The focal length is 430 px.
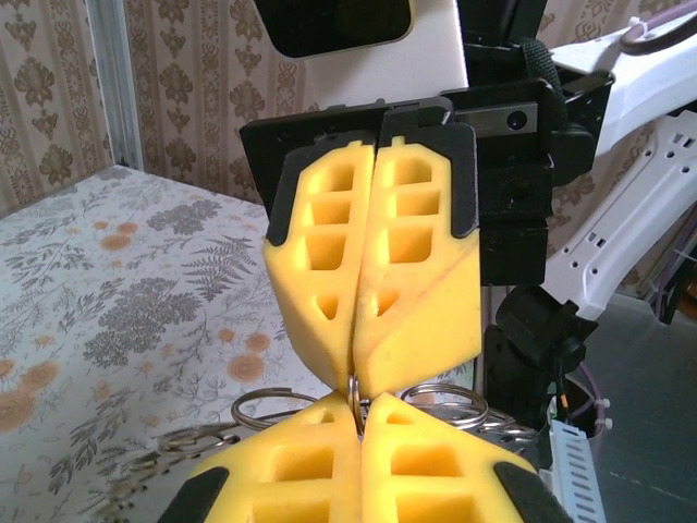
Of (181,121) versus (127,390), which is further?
(181,121)

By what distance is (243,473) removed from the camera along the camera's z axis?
63 millimetres

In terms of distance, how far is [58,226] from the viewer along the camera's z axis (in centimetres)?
62.8

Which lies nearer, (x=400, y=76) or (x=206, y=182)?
(x=400, y=76)

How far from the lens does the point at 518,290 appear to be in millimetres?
442

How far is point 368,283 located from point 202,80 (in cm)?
78.5

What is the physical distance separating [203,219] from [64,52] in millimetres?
351

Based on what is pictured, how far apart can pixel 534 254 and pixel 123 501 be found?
369 millimetres

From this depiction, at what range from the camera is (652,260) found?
69.7 cm

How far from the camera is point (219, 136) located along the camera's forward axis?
799mm

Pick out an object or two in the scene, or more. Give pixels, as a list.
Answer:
- keyring [355,399]

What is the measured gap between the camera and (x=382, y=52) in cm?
13.1

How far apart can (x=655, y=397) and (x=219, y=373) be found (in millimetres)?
543

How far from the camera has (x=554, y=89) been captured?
0.13 metres

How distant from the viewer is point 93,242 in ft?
2.00

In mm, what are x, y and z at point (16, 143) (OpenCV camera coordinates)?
(-521, -185, 653)

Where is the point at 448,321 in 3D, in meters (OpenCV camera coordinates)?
(0.021, 0.013, 0.091)

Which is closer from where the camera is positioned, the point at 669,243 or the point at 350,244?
the point at 350,244
